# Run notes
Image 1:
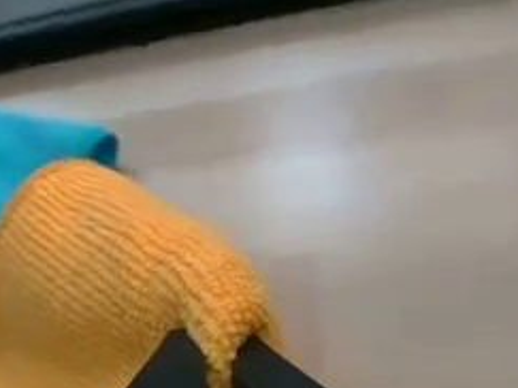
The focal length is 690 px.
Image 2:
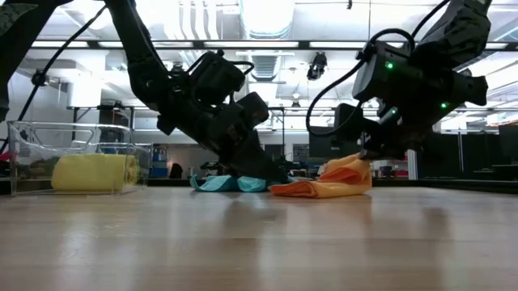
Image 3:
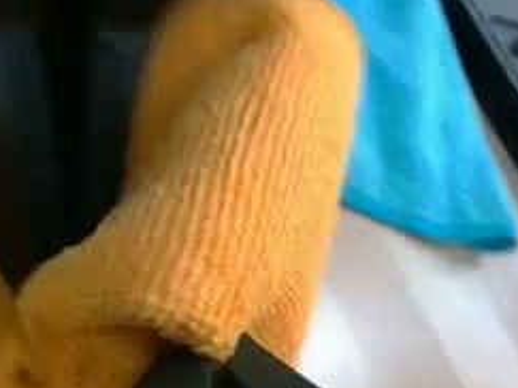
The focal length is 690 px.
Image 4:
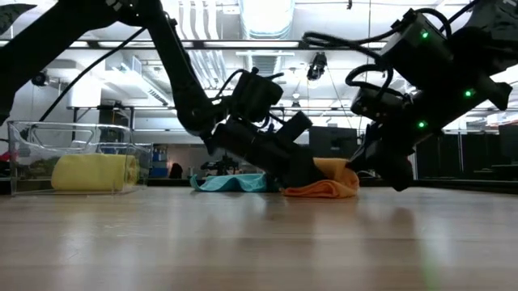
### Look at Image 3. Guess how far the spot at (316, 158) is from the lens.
The camera is 0.122 metres from the spot at (316, 158).

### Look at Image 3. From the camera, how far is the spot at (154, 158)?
Roughly 0.117 metres from the viewpoint.

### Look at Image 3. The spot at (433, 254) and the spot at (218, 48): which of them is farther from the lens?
Looks like the spot at (433, 254).

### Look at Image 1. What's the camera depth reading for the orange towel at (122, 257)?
Somewhere near 0.127 metres.

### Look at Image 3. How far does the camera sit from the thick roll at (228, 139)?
The depth is 0.112 metres.

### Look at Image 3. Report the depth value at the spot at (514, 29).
3.613 metres or so.

